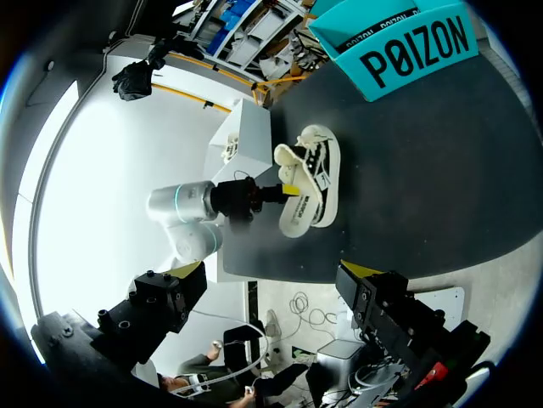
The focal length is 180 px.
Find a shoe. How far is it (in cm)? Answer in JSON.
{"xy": [310, 163], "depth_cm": 35.4}
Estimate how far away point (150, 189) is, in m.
1.370
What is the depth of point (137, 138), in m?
1.323
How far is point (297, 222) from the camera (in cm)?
37.0
